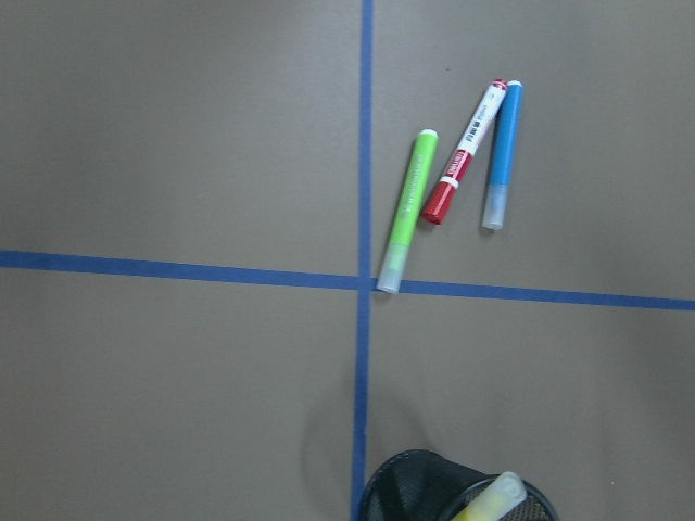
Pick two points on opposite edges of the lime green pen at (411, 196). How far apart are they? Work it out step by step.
True size ≈ 13.4 cm
Endpoints: (386, 292), (429, 129)
Size in pixels = √((429 − 386)² + (292 − 129)²) = 169 px
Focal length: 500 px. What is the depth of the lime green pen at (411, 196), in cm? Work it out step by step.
Distance = focal length × true size / size in pixels = 500 × 13.4 / 169 = 39.6 cm
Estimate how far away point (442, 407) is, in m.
0.375
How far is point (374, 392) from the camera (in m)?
0.359
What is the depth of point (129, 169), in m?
0.325
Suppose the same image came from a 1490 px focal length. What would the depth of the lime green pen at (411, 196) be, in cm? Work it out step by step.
Distance = focal length × true size / size in pixels = 1490 × 13.4 / 169 = 118.1 cm
